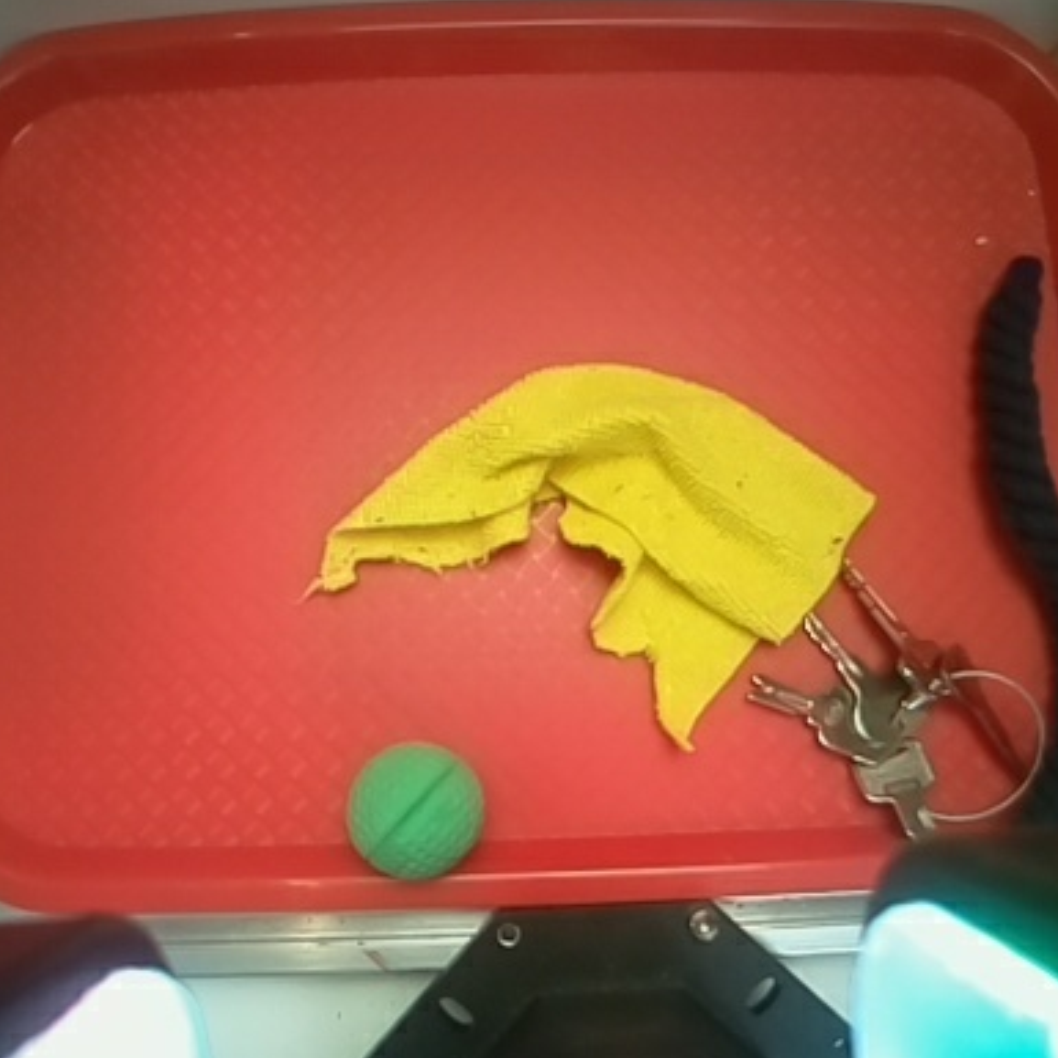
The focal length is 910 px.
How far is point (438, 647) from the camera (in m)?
0.302
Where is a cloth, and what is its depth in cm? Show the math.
Location: (652, 501)
Edges: (420, 448), (806, 616)
Apparent size = sqrt((806 - 420)^2 + (616 - 448)^2) = 421 px
True size ≈ 13.8 cm
Depth = focal length * true size / apparent size = 910 * 13.8 / 421 = 29.8 cm
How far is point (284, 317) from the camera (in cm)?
31.0
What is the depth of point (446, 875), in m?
0.286
